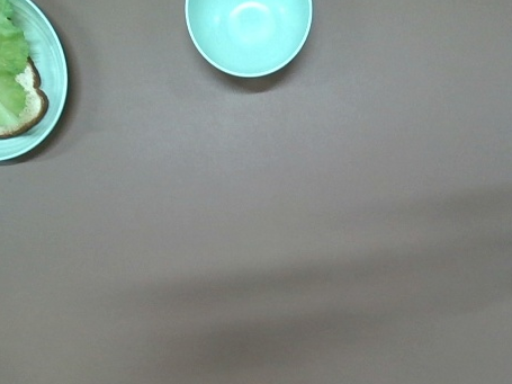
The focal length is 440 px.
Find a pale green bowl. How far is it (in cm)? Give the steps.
Location: (249, 23)
Edges: (188, 27), (310, 27)
Size in pixels = 310 - 188 = 122 px
Physical size ≈ 13.3 cm
Depth = focal length · physical size / size in pixels = 440 · 13.3 / 122 = 48.0 cm
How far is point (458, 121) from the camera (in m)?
0.543
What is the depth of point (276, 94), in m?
0.529
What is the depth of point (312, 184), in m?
0.551
